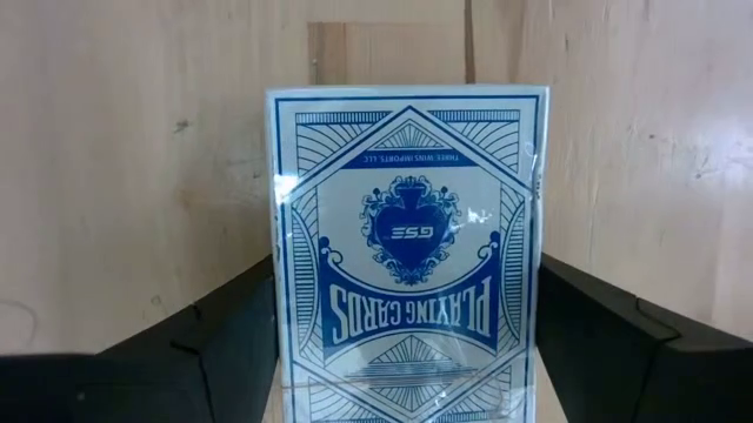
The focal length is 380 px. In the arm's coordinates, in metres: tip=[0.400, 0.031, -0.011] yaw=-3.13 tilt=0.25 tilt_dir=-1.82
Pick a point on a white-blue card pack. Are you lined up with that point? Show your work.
White-blue card pack: at (406, 166)
Going straight down, the gripper lands at: (411, 273)
Gap right in the image ≈ -0.006 m
Gap up in the image ≈ 0.031 m
Image right, in the arm's axes = (cos(yaw), sin(yaw)) = (cos(-3.13), sin(-3.13)) = (-1.000, -0.012)
Image up, in the arm's axes = (-sin(yaw), cos(yaw)) = (0.012, -1.000)
Move = gap right · image right + gap up · image up = -0.006 · (-1.000, -0.012) + 0.031 · (0.012, -1.000) = (0.006, -0.031) m
New position = tip + move = (0.400, 0.031) + (0.006, -0.031) = (0.406, 0.000) m
Length of the move = √(0.006² + (-0.031)²) = 0.032 m
Lined up (within 0.02 m)? 0.032 ≥ 0.02, so no
